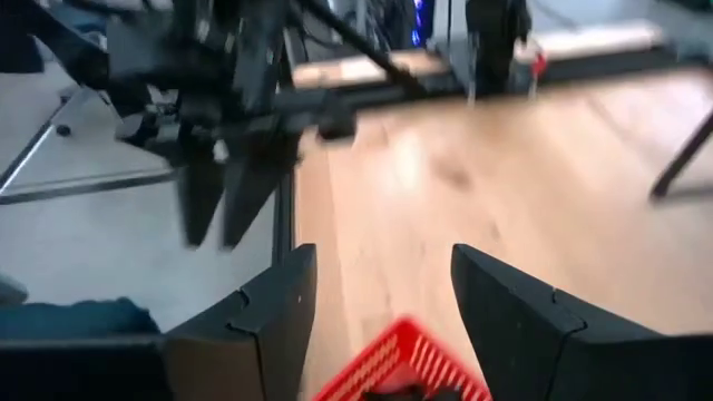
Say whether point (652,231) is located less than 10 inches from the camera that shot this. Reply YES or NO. NO.
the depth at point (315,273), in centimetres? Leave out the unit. 10.0
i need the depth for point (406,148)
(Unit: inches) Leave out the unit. 21.8
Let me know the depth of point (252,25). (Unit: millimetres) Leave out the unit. 223
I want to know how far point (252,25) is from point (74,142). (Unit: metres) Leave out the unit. 2.484
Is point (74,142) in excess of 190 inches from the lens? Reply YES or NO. NO.
